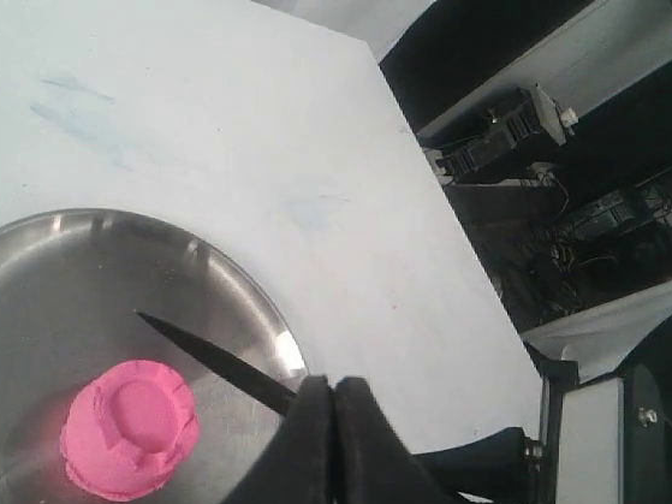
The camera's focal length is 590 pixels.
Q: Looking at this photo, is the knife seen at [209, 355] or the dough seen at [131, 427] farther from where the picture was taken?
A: the knife
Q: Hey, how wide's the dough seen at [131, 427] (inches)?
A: 2.6 in
